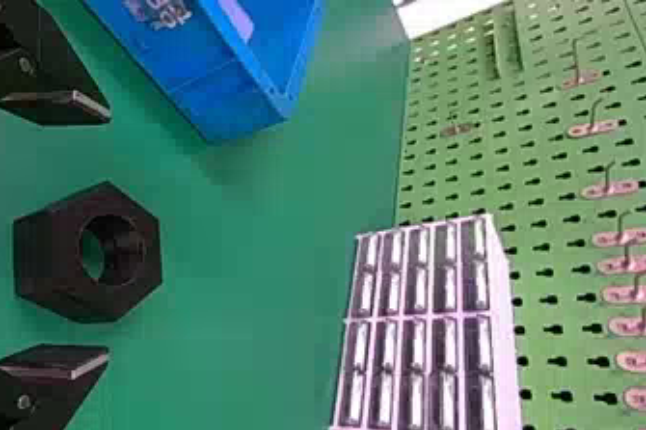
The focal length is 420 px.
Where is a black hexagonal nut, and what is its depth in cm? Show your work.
Position in the image: (91, 299)
Endpoints: (82, 191), (91, 322)
Apparent size = √((91 − 82)² + (322 − 191)²) = 131 px
Physical size ≈ 8.9 cm
Depth = focal length × physical size ÷ apparent size = 420 × 8.9 ÷ 131 = 28.5 cm
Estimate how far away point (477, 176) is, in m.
0.875
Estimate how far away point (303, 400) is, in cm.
54.0
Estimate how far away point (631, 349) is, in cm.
56.7
